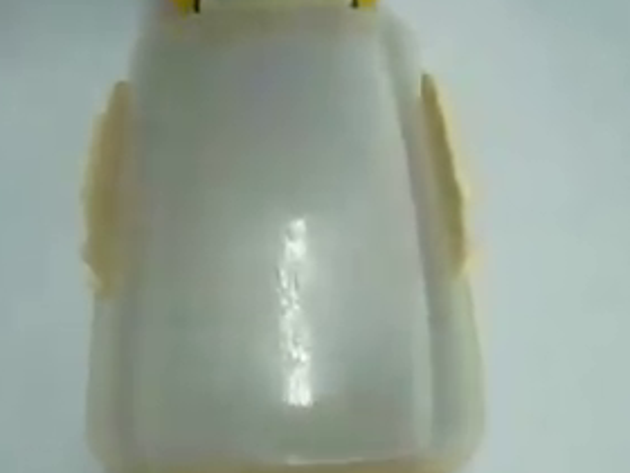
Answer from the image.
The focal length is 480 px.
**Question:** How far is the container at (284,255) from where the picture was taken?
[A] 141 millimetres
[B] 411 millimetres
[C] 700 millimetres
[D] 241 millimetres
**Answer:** [A] 141 millimetres

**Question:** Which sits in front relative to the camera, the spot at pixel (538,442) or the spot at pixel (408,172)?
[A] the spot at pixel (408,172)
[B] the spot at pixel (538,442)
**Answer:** [B] the spot at pixel (538,442)

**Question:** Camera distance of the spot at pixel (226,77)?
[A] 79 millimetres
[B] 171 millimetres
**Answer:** [B] 171 millimetres

